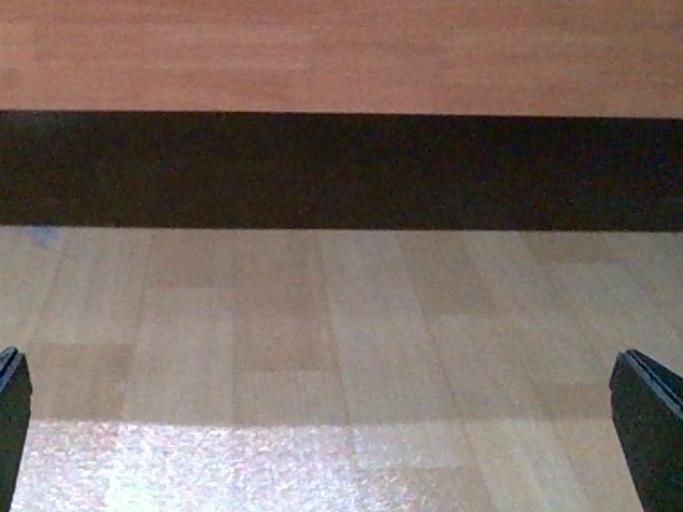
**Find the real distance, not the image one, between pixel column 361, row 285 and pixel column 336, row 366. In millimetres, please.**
Roughly 169 millimetres

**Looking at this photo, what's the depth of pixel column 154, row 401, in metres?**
Roughly 0.831 metres

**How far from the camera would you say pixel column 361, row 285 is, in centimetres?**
Roughly 104.5 centimetres

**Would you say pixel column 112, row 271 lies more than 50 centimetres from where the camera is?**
Yes

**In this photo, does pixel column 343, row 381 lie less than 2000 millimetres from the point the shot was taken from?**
Yes

